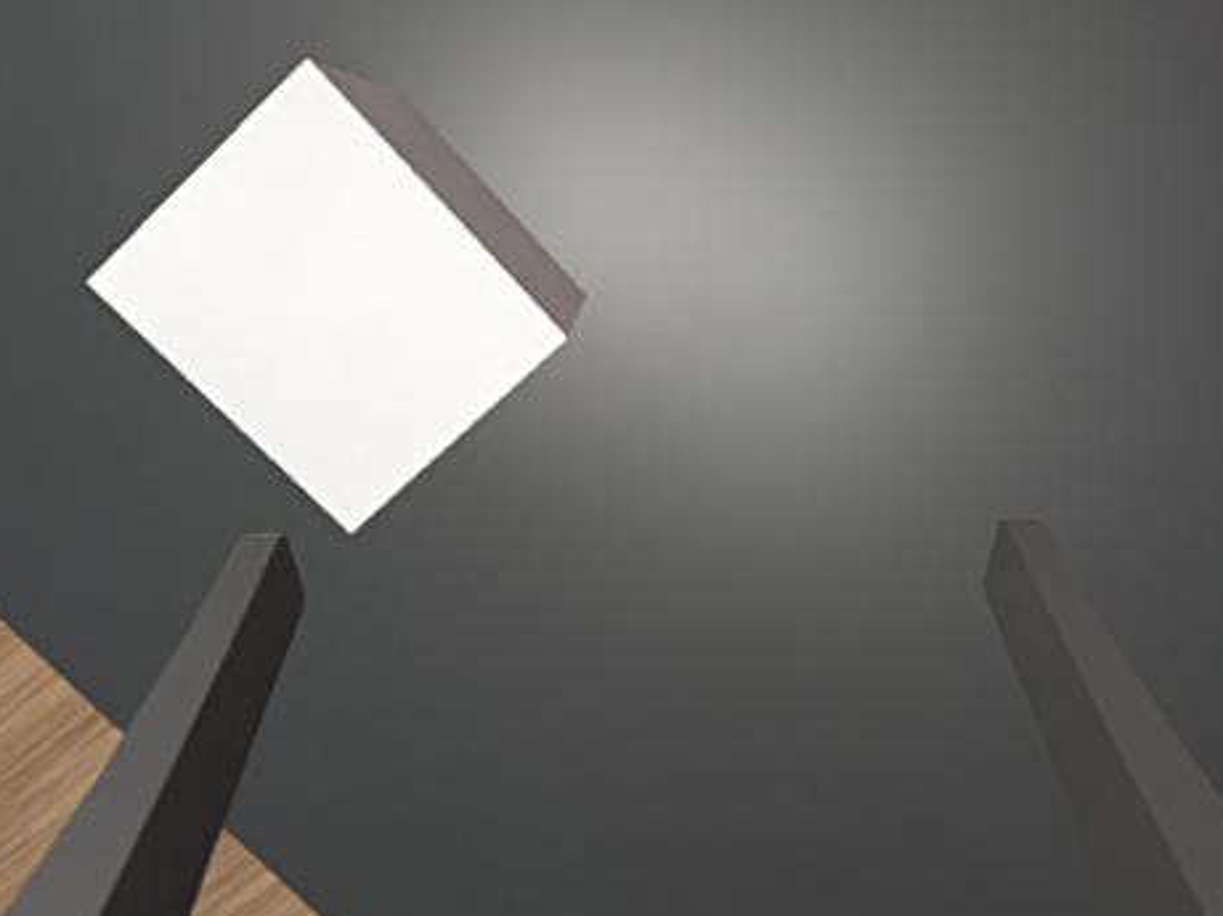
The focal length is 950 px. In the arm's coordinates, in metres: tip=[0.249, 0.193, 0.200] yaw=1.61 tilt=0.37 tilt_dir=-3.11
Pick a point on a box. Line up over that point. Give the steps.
Box: at (343, 288)
Going straight down, the gripper lands at: (641, 303)
Offset right in the picture ≈ -0.075 m
Offset up in the picture ≈ 0.018 m
Picture right, in the arm's axes = (cos(yaw), sin(yaw)) = (cos(1.61), sin(1.61)) = (-0.039, 0.999)
Picture up, in the arm's axes = (-sin(yaw), cos(yaw)) = (-0.999, -0.039)
Move = offset right * picture right + offset up * picture up = -0.075 * (-0.039, 0.999) + 0.018 * (-0.999, -0.039) = (-0.015, -0.076) m
Goal = tip + move = (0.249, 0.193) + (-0.015, -0.076) = (0.234, 0.117) m
Distance to move = sqrt((-0.015)^2 + (-0.076)^2) = 0.077 m
Lined up already (within 0.02 m)? 0.077 >= 0.02, so no
